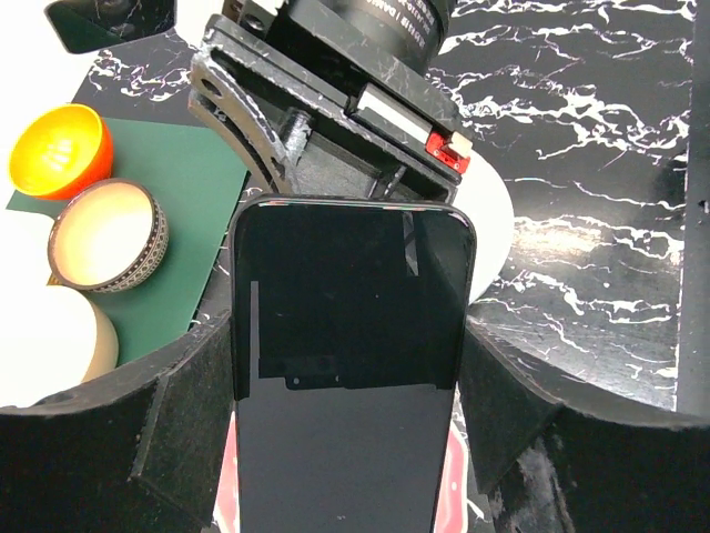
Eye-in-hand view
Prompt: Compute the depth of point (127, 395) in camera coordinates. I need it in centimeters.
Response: 7.5cm

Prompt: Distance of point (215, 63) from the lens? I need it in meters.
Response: 0.128m

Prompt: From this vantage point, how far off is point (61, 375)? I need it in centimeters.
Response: 35.2cm

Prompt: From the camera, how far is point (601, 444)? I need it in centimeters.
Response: 6.3cm

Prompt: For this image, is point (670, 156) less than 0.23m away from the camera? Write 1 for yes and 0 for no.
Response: 0

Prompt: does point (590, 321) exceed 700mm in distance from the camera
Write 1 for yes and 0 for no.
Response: 0

